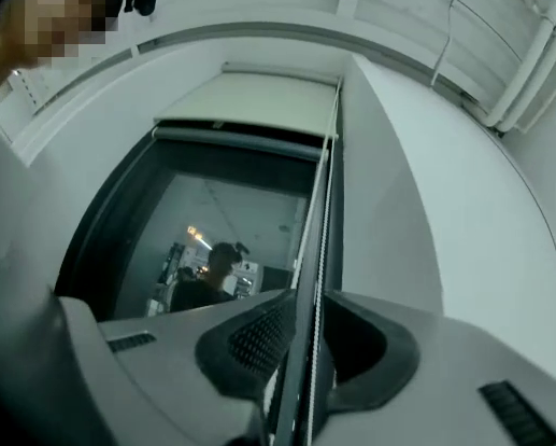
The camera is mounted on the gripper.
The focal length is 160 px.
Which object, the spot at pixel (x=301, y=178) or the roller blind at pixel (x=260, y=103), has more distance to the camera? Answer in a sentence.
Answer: From the camera's viewpoint, the farther of the spot at pixel (x=301, y=178) and the roller blind at pixel (x=260, y=103) is the roller blind at pixel (x=260, y=103).
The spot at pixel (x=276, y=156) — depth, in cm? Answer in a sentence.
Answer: The depth of the spot at pixel (x=276, y=156) is 48.8 centimetres.
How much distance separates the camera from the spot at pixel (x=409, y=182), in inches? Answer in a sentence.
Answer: Measured from the camera, the spot at pixel (x=409, y=182) is 5.9 inches away.
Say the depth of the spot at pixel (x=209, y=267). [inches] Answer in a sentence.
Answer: In camera coordinates, the spot at pixel (x=209, y=267) has a depth of 12.9 inches.
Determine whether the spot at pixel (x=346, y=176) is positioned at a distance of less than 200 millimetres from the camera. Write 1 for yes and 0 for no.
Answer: 0
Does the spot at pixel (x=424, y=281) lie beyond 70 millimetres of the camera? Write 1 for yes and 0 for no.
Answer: 1
